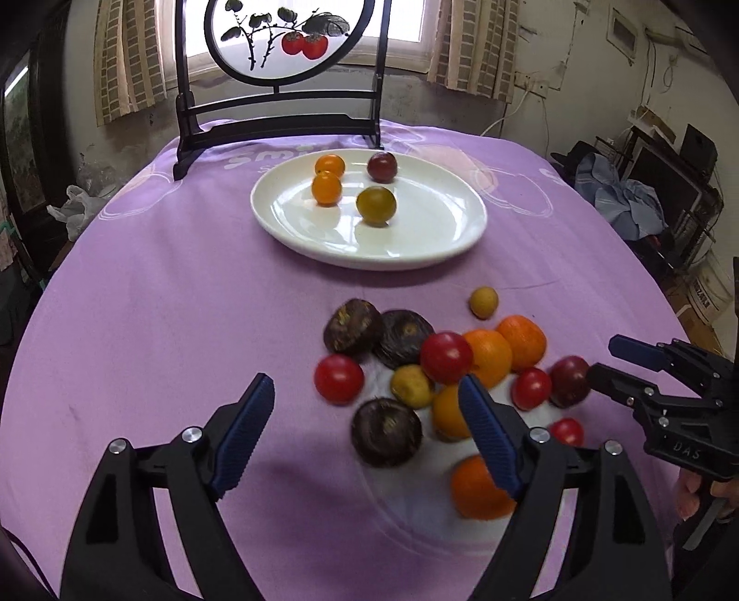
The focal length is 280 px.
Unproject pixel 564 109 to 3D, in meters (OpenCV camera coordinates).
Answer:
(0.934, -0.917, 0.846)

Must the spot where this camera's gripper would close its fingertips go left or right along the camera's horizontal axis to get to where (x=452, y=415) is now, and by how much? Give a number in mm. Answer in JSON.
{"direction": "right", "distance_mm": 48}

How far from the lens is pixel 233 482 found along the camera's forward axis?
0.066m

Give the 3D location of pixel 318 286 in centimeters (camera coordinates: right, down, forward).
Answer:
(-3.8, -1.5, 23.2)

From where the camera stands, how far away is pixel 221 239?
262mm

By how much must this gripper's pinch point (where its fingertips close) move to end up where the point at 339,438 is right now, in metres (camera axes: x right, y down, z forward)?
(-0.015, 0.045, 0.026)

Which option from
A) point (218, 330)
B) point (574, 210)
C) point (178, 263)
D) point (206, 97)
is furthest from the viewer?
point (206, 97)

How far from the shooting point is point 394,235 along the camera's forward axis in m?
0.277

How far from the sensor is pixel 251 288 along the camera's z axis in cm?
22.4

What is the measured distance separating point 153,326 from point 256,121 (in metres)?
0.396

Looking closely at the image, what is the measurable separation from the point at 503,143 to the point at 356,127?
14.99 inches

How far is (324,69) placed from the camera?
31.9 centimetres

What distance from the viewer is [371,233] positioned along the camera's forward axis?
0.276 meters

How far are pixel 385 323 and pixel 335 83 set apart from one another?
1045 millimetres

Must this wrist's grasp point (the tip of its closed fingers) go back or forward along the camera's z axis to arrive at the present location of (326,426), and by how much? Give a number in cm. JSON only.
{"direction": "forward", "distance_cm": 3.0}

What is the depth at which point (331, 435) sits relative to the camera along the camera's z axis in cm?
15.7

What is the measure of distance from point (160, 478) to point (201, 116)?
4.035 feet

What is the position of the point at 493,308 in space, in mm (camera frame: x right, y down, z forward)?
(104, 3, 216)

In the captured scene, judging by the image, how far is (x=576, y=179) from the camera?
822 millimetres

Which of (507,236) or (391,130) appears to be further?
(391,130)

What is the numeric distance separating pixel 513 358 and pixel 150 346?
27.4 cm

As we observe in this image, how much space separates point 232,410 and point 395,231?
0.238m

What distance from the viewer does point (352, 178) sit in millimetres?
351

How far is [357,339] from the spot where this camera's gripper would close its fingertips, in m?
0.044

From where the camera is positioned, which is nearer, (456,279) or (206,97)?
(456,279)

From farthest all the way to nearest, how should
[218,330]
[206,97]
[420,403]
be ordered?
[206,97] > [218,330] > [420,403]

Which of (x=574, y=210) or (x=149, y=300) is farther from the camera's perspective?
(x=574, y=210)
